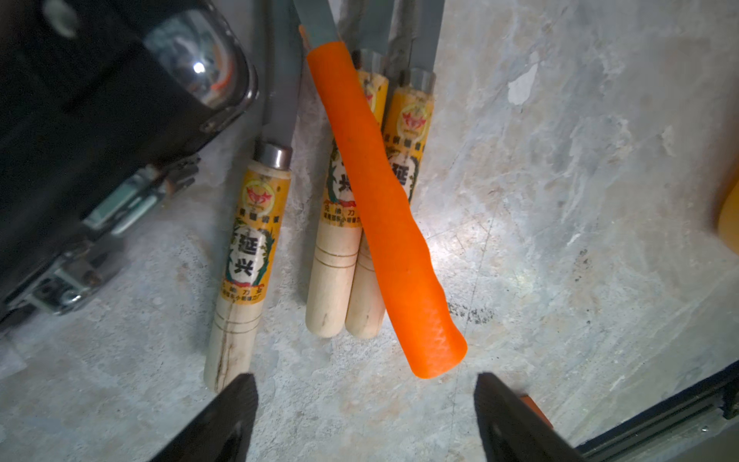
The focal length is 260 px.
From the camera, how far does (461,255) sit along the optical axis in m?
0.18

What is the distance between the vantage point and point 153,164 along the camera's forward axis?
0.254 ft

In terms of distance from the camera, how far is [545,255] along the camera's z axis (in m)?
0.19

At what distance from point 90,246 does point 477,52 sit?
0.613 feet

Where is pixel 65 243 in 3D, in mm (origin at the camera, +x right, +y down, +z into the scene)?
(-97, 2, 83)

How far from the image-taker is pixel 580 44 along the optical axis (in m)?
0.14

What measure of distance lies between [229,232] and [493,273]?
0.573 feet

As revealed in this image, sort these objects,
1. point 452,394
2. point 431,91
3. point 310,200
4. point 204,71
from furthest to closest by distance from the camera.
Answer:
point 452,394 → point 310,200 → point 431,91 → point 204,71

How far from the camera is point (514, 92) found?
0.14 metres

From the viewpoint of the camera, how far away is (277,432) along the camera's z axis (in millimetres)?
206

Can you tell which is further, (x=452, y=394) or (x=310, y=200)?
(x=452, y=394)

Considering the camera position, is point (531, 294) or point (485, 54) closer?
point (485, 54)

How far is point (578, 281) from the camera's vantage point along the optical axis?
0.21 meters

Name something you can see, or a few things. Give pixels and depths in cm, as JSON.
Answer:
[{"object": "black case", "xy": [80, 120], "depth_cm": 6.1}, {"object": "worktop", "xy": [460, 240], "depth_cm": 17.2}]

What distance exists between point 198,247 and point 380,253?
100 millimetres

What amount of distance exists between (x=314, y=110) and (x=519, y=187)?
0.433 feet

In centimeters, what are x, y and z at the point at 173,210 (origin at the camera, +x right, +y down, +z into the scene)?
(-9.7, -1.2, 13.1)

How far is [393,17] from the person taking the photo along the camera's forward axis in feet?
0.38
